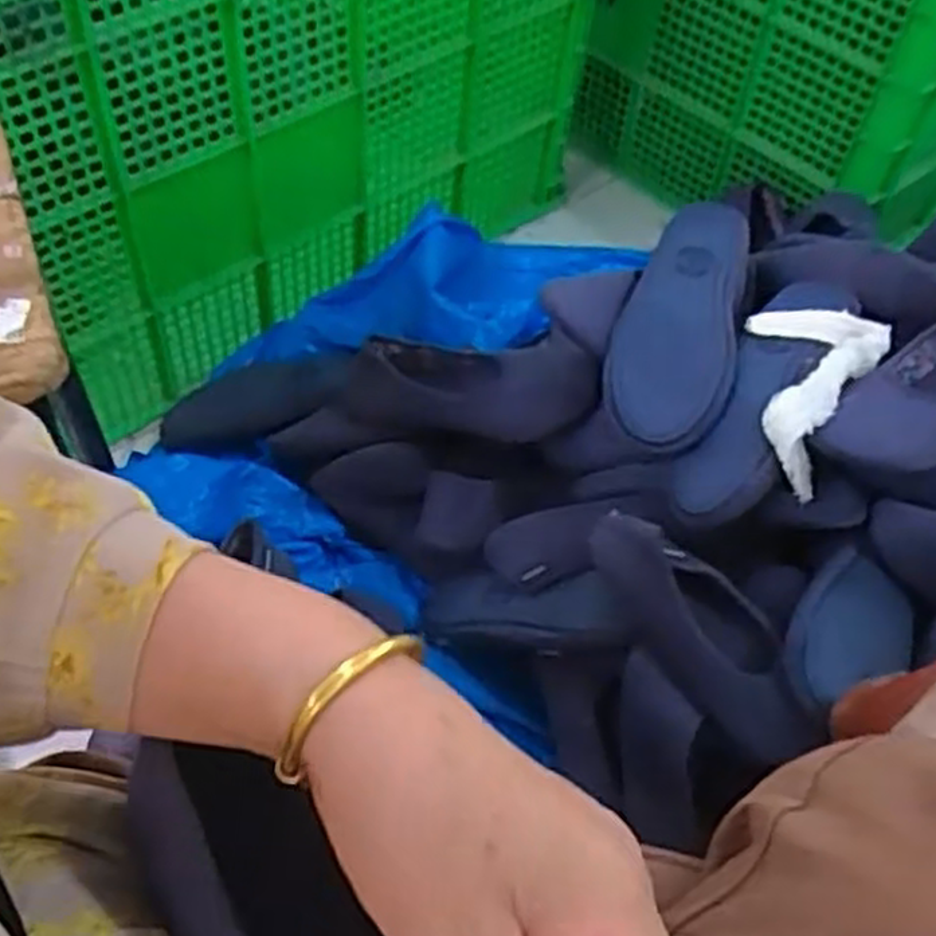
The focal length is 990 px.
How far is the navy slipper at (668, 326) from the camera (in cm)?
83.4
